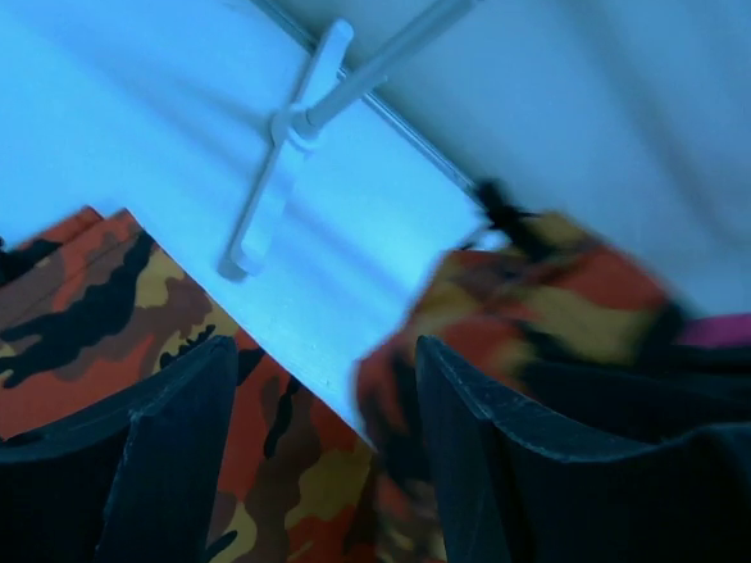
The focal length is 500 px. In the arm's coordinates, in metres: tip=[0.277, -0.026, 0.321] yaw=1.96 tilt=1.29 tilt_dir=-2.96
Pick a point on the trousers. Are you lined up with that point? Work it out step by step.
Trousers: at (72, 316)
Spot straight below the gripper: (103, 416)
Error right in the picture ≈ -0.036 m
Error up in the picture ≈ 0.074 m
Picture right, in the arm's axes = (cos(yaw), sin(yaw)) = (cos(1.96), sin(1.96)) = (-0.379, 0.925)
Picture up, in the arm's axes = (-sin(yaw), cos(yaw)) = (-0.925, -0.379)
Move = error right · picture right + error up · picture up = -0.036 · (-0.379, 0.925) + 0.074 · (-0.925, -0.379) = (-0.055, -0.061) m
Target = tip + move = (0.277, -0.026) + (-0.055, -0.061) = (0.222, -0.087) m
Length of the move = √((-0.055)² + (-0.061)²) = 0.082 m
Lined up (within 0.02 m)? 0.082 ≥ 0.02, so no
